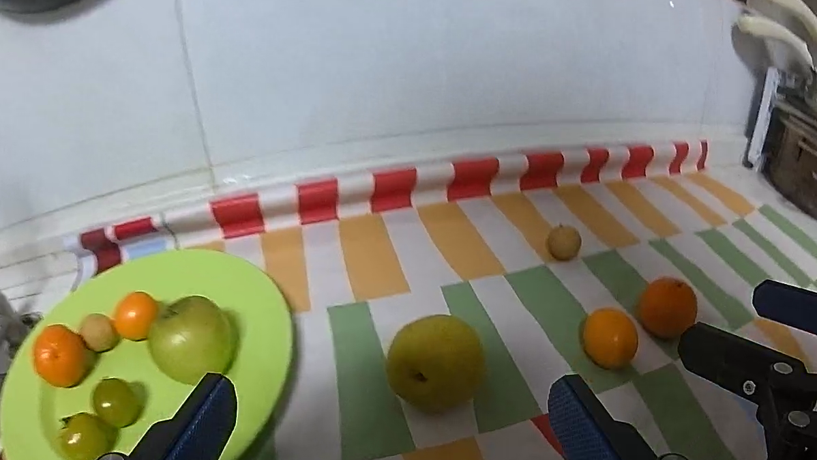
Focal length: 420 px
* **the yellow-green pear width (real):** 5 cm.
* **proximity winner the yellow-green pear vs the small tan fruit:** The yellow-green pear.
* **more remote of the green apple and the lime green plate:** The lime green plate.
